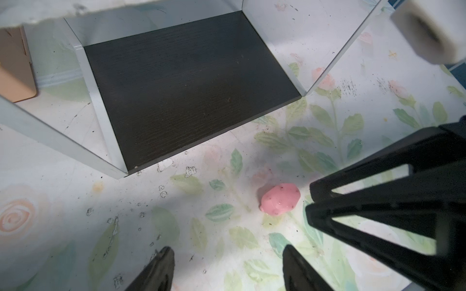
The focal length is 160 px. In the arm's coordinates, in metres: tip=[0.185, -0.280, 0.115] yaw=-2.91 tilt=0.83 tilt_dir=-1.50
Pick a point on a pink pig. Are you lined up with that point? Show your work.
Pink pig: pixel (280, 199)
Where the gripper would land if it went straight down: (212, 233)
Offset right in the picture ~ 0.075 m
Offset up in the picture ~ 0.035 m
Picture right, in the arm's axes = (cos(yaw), sin(yaw)) = (cos(-2.91), sin(-2.91)) = (-0.973, -0.230)
Picture up, in the arm's axes = (-sin(yaw), cos(yaw)) = (0.230, -0.973)
Move = offset right * picture right + offset up * picture up = 0.075 * (-0.973, -0.230) + 0.035 * (0.230, -0.973) = (-0.065, -0.051) m
Target = tip + move = (0.185, -0.280) + (-0.065, -0.051) = (0.120, -0.331) m
Length of the move = sqrt((-0.065)**2 + (-0.051)**2) = 0.083 m
Lined up (within 0.02 m)? 0.083 >= 0.02, so no
